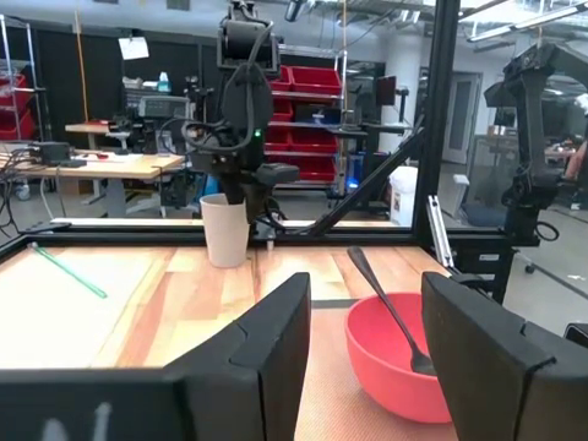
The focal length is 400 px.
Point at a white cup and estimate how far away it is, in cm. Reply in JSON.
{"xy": [224, 216], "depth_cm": 60.9}
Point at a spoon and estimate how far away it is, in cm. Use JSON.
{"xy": [363, 267], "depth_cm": 44.2}
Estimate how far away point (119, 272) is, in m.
0.607
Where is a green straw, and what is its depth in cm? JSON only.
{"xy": [42, 251], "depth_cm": 65.5}
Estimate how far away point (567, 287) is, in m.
2.823
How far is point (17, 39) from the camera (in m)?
3.497
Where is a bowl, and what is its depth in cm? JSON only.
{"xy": [404, 390], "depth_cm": 30.4}
